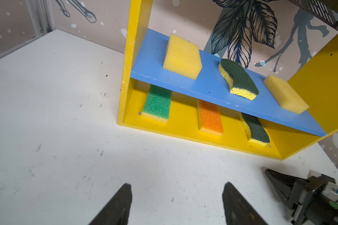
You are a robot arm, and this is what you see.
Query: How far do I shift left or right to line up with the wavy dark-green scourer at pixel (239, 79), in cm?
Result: right by 14.1 centimeters
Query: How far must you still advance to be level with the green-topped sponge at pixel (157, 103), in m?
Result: approximately 0.268 meters
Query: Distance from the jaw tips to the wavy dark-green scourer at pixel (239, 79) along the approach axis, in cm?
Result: approximately 23.6 centimeters
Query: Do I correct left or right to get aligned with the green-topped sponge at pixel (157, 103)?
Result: left
